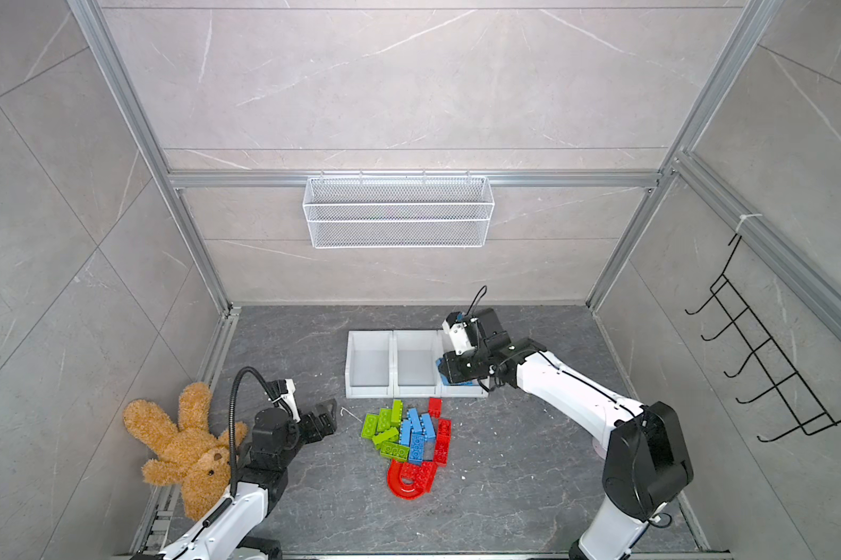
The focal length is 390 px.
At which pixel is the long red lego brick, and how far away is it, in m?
(444, 431), 0.920 m
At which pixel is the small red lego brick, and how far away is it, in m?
(435, 405), 0.983 m
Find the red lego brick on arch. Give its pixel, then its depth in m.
(424, 474), 0.857 m
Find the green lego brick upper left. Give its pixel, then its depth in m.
(370, 421), 0.970 m
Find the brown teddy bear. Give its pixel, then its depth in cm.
(194, 459), 82.3 cm
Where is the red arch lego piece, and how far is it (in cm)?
(411, 492), 86.2 cm
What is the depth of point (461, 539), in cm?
80.2
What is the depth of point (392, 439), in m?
0.93
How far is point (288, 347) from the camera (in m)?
1.13
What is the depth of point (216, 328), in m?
1.25
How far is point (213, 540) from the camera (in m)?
0.48
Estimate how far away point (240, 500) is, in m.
0.57
